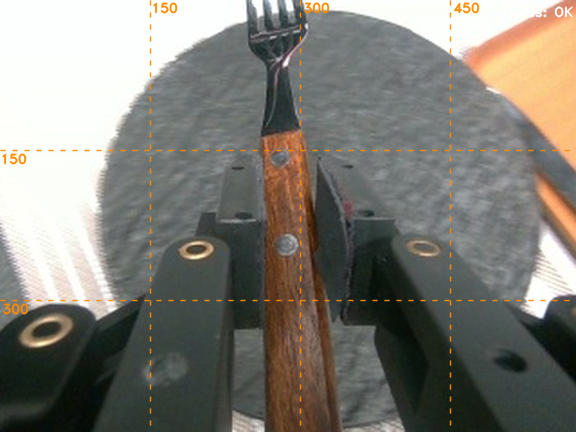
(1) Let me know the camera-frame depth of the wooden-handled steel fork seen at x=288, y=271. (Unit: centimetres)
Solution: 10.4 cm
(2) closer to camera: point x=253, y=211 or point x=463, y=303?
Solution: point x=463, y=303
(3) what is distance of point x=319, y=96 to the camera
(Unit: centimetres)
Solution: 18.5 cm
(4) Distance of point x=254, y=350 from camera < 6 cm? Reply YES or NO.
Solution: NO
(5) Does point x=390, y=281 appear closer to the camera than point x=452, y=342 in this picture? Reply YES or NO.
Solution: NO
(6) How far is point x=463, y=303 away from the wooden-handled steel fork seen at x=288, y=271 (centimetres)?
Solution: 4.8 cm
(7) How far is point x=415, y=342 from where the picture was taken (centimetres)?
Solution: 6.9 cm
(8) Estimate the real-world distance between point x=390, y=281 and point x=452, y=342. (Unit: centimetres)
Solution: 2.2 cm
